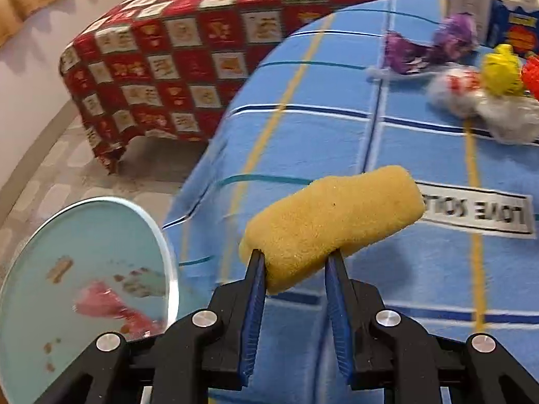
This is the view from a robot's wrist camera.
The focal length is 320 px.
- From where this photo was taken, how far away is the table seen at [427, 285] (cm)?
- 15.5 centimeters
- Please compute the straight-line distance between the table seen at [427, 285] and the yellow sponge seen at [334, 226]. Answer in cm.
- 7.9 centimeters
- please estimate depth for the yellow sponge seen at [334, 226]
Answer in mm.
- 117 millimeters
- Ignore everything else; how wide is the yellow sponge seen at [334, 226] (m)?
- 0.031 meters
